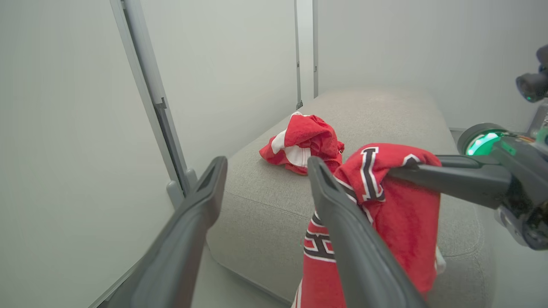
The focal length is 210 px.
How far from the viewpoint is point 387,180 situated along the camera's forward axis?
0.15 metres

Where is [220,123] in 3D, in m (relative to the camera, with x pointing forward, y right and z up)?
(0.860, -0.221, 0.098)

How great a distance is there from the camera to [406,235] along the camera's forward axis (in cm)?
14.8

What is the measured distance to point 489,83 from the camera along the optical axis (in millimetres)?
935

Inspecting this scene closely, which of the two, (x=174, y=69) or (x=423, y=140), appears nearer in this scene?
(x=423, y=140)

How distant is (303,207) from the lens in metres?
0.37

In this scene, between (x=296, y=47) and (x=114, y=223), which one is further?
(x=296, y=47)

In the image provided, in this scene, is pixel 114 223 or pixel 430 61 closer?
pixel 114 223

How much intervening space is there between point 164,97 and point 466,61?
4.259 feet

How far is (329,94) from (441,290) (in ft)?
2.98

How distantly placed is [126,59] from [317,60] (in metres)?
1.15

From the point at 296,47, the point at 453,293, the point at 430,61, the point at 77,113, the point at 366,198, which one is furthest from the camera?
the point at 296,47

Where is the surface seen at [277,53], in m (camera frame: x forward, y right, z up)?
(1.189, 0.018, 0.536)

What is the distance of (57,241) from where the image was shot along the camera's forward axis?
1.414 ft

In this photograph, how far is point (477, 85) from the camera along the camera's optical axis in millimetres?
963

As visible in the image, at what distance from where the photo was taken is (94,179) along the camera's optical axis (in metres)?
0.49

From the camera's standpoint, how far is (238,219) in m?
0.43

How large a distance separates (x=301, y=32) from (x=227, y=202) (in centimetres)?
131.3

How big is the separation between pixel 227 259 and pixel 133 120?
0.44 meters

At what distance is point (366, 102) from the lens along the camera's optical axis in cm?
82.7

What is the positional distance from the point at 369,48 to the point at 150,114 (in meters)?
1.15

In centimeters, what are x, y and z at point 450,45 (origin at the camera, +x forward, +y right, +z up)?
(95.2, 83.1, 47.7)

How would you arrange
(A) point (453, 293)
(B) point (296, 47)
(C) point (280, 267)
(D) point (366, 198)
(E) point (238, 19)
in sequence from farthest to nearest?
(B) point (296, 47), (E) point (238, 19), (C) point (280, 267), (A) point (453, 293), (D) point (366, 198)
